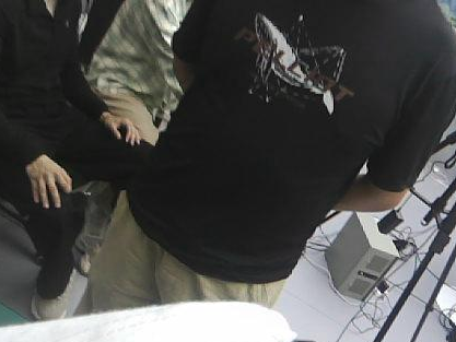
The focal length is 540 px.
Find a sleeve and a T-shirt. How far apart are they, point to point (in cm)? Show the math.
Sleeve: pixel (397, 163), depth: about 85.7 cm
T-shirt: pixel (310, 90), depth: about 76.9 cm
Gap in the image plane: about 17.1 cm
Depth gap = 85.7 - 76.9 = 8.8 cm
Distance = sqrt(gap in the image plane^2 + depth gap^2) = sqrt(17.1^2 + 8.8^2) = 19.2 cm
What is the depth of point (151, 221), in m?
0.98
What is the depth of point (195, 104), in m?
0.85
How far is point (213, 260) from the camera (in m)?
0.96
